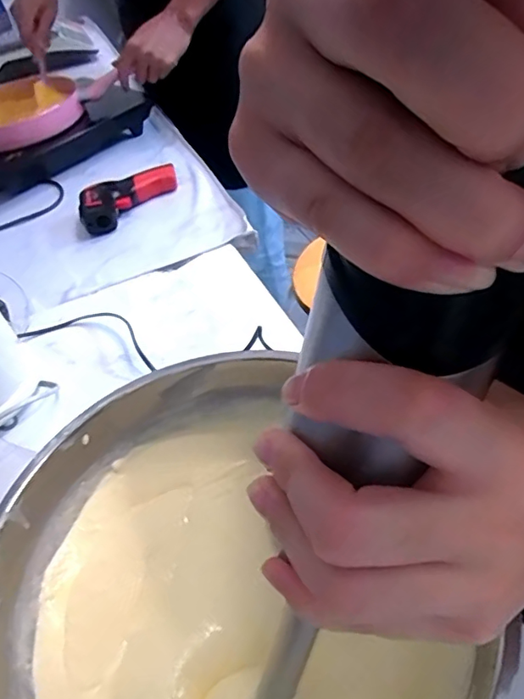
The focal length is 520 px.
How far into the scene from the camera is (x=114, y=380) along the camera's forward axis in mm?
574

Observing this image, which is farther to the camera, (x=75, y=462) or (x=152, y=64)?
(x=152, y=64)

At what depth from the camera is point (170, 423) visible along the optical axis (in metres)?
0.426

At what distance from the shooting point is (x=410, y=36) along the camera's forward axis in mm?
85

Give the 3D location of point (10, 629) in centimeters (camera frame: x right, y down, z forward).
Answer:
(-15.3, 17.0, 31.7)

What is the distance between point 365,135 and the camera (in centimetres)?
10.4

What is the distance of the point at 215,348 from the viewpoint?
620 millimetres

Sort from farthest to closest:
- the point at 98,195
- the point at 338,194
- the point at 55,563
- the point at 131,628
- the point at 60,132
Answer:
the point at 60,132
the point at 98,195
the point at 55,563
the point at 131,628
the point at 338,194

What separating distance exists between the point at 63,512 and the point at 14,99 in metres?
1.028

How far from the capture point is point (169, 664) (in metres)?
0.315

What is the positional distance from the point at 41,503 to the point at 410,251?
0.340m

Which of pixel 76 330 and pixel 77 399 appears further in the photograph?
pixel 76 330

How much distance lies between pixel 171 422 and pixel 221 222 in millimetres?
423

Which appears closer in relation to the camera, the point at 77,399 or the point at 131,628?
the point at 131,628

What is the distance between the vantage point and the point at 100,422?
1.289 ft

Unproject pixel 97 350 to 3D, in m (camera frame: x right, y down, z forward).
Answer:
(-0.193, 0.001, 0.612)

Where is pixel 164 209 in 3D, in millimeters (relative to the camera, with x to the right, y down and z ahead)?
(-158, -225, 841)

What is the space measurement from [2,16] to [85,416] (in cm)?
205.6

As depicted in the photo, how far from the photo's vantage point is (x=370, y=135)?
10.3 centimetres

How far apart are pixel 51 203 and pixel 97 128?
0.207 metres

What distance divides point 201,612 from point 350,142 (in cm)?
32.0

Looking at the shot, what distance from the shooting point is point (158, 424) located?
42.3cm

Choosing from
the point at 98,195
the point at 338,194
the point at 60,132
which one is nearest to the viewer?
the point at 338,194
